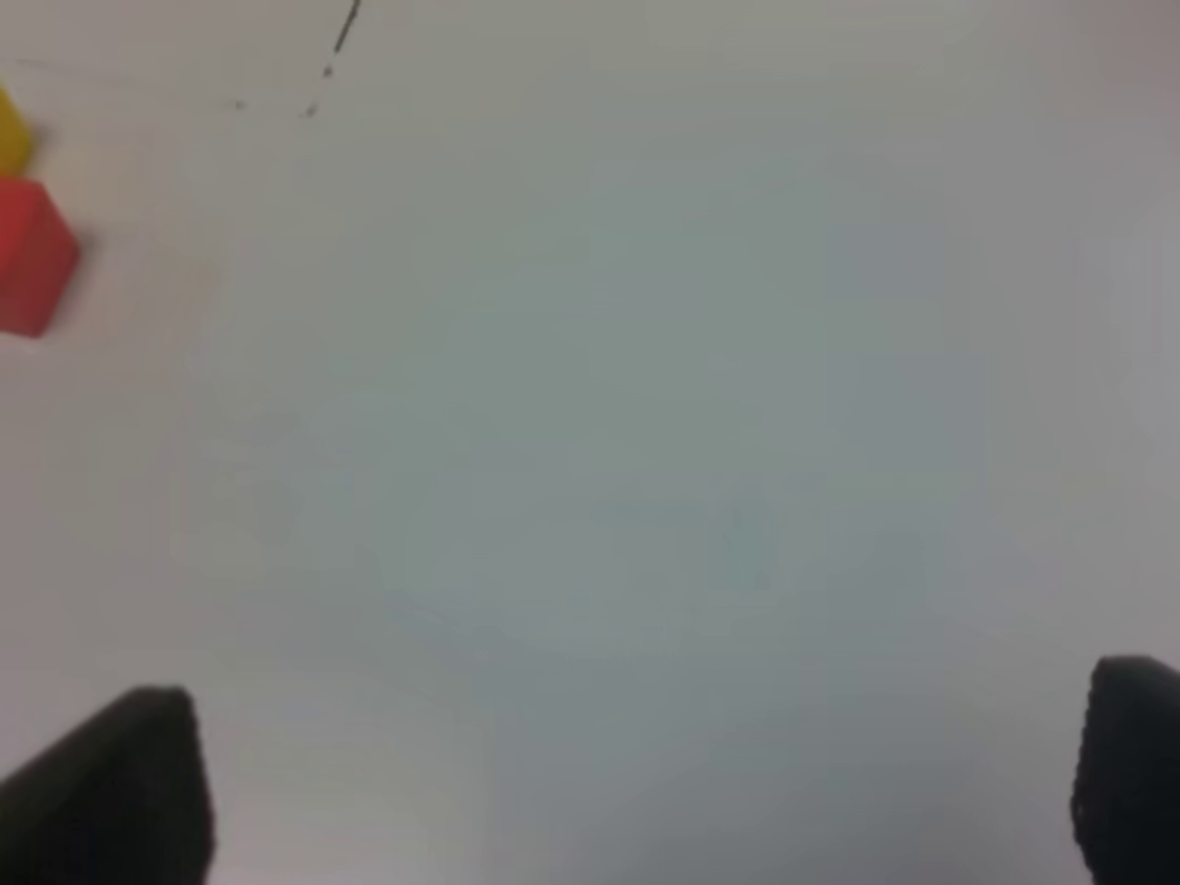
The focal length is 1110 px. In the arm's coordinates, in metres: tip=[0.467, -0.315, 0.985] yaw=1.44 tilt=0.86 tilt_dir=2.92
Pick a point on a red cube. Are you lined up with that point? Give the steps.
Red cube: pixel (32, 255)
Where the gripper would land if it went straight down: below the image
Offset right in the image ≈ -0.161 m
Offset up in the image ≈ 0.189 m
Image right, in the arm's axes = (cos(yaw), sin(yaw)) = (cos(1.44), sin(1.44)) = (0.130, 0.991)
Image up, in the arm's axes = (-sin(yaw), cos(yaw)) = (-0.991, 0.130)
Move = offset right * image right + offset up * image up = -0.161 * (0.130, 0.991) + 0.189 * (-0.991, 0.130) = (-0.208, -0.135) m
New position = tip + move = (0.467, -0.315) + (-0.208, -0.135) = (0.259, -0.450) m
Distance to move = sqrt((-0.208)^2 + (-0.135)^2) = 0.248 m
Lined up (within 0.02 m)? 0.248 >= 0.02, so no
